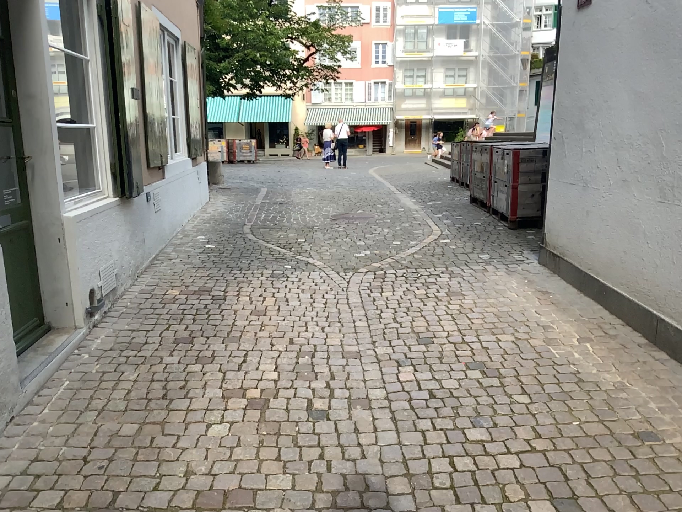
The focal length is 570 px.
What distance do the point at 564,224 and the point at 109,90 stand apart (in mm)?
3679

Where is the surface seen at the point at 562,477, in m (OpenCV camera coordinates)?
(0.89, 0.86, 2.21)

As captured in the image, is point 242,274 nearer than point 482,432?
No

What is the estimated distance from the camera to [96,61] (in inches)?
160

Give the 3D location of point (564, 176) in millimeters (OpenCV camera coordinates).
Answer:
(1850, -646, 4562)

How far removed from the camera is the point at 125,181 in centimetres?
449

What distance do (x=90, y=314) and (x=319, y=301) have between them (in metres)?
1.61

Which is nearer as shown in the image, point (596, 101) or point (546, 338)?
point (546, 338)

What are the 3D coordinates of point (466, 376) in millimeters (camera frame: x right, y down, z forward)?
(709, 648, 3064)

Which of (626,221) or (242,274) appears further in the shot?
(242,274)

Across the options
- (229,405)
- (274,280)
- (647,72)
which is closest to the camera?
(229,405)

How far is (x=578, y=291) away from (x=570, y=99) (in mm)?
1524

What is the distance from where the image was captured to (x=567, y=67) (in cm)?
457

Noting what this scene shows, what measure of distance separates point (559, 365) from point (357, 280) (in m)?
2.06

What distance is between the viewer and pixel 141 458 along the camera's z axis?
2330 mm

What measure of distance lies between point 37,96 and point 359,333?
2.41m

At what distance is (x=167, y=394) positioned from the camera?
285 centimetres

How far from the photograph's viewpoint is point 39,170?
3.34 meters

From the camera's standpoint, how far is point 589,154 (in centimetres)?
418

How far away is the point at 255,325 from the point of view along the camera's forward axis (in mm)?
3799

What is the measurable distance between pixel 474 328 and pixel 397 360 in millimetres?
707

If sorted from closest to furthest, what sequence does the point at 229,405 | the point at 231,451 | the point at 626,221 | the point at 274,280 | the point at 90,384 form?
the point at 231,451, the point at 229,405, the point at 90,384, the point at 626,221, the point at 274,280

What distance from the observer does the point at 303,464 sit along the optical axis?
233 centimetres
